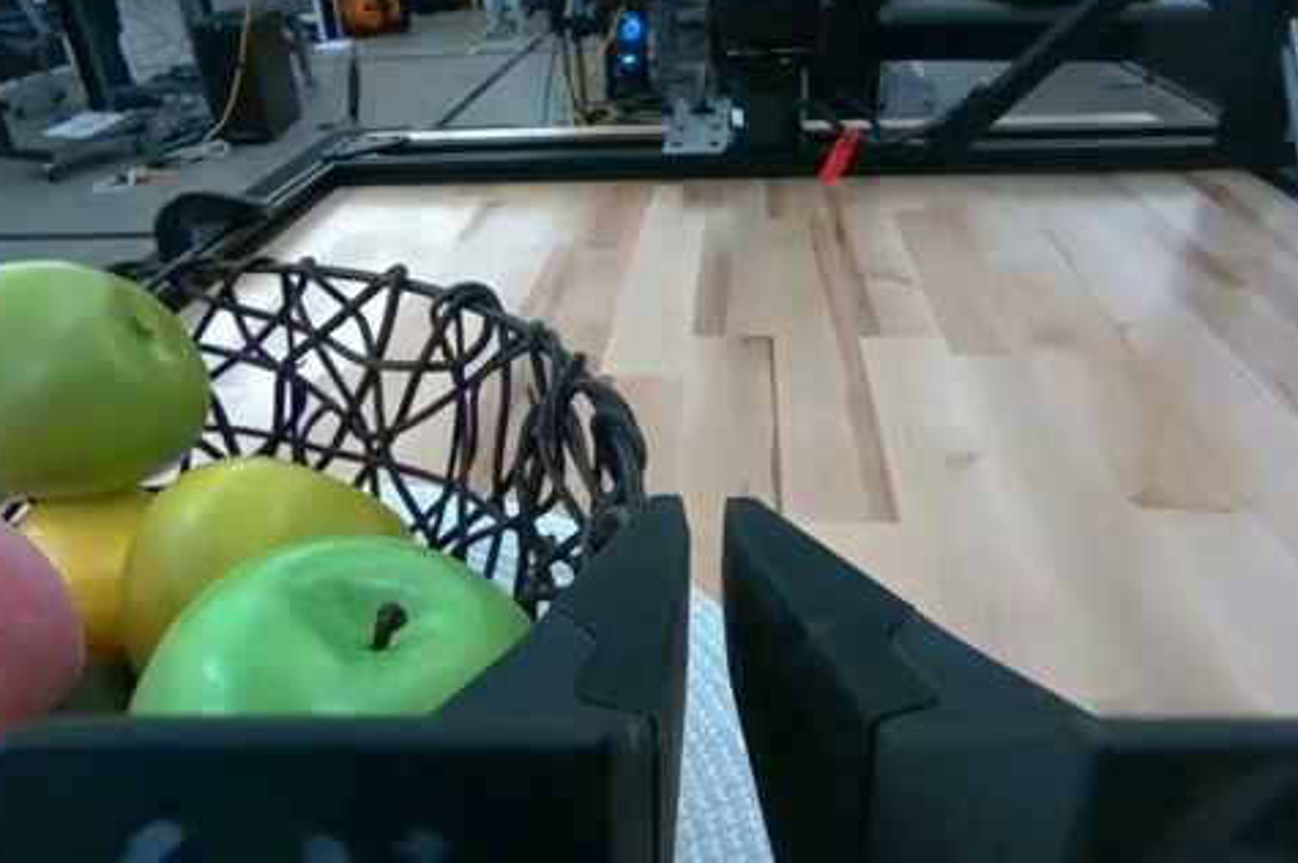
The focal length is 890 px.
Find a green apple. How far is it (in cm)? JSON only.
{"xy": [61, 367], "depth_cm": 26.2}
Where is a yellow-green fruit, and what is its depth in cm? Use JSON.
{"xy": [244, 506], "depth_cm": 24.3}
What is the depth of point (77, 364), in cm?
26.3
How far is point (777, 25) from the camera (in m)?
0.659
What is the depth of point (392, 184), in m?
0.768
